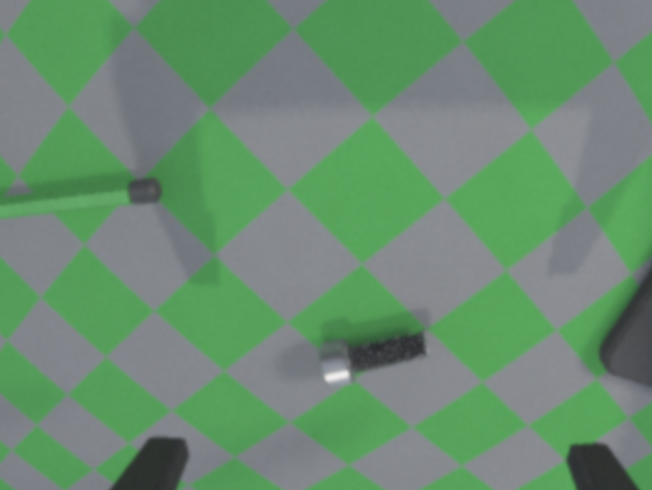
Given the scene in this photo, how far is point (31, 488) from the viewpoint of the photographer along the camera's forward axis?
23.9cm

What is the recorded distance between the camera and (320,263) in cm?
17.0

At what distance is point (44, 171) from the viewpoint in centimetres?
16.2

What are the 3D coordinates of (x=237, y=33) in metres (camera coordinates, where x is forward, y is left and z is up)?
(0.141, 0.025, 0.058)

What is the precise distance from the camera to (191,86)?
148 millimetres

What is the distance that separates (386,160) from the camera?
0.15 meters

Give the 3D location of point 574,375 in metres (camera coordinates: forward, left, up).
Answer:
(0.186, -0.092, -0.051)

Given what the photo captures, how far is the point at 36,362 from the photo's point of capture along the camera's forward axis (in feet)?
0.65

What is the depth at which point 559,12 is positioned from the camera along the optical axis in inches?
5.19

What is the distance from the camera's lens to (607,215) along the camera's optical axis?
158mm
